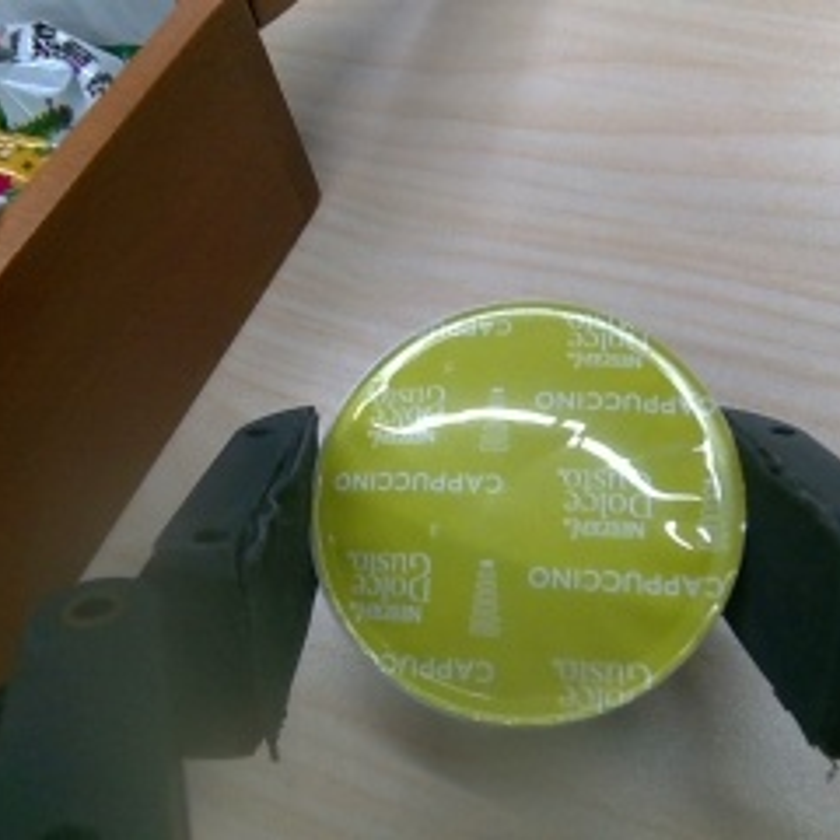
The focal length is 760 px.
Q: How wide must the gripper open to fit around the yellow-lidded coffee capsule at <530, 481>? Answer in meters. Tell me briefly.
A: Something like 0.045 metres.
